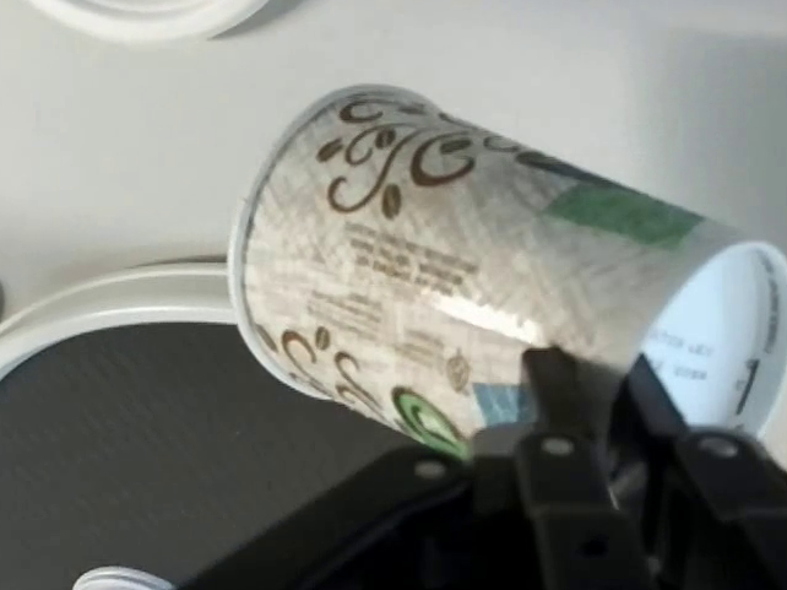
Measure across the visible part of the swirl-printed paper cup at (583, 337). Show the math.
Physical span ≈ 12.8 cm
Endpoints: (248, 196), (767, 415)
Apparent span = √((767 - 248)² + (415 - 196)²) = 563 px
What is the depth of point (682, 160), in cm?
30.9
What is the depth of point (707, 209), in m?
0.317
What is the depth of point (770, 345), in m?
0.196
